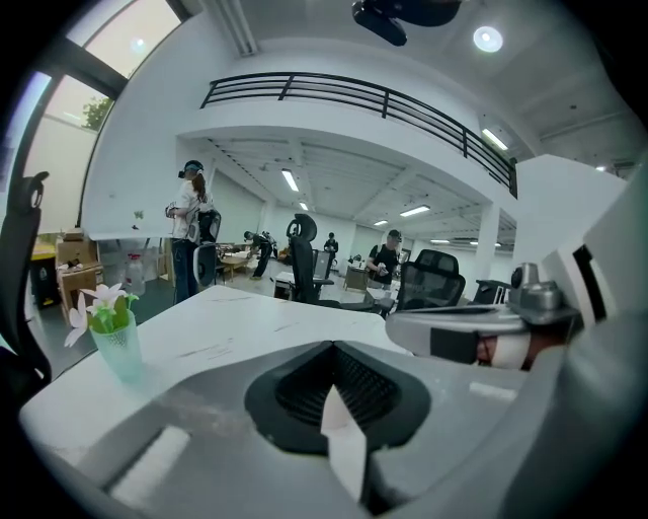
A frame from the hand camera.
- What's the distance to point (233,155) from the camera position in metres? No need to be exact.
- 2.7 m
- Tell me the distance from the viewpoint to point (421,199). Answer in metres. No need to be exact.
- 3.1 m
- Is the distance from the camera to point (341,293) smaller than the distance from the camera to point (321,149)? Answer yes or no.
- no
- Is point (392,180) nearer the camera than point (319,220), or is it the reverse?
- point (392,180)
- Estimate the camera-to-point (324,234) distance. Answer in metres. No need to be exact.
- 5.0 m
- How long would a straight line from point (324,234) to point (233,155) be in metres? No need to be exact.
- 3.4 m
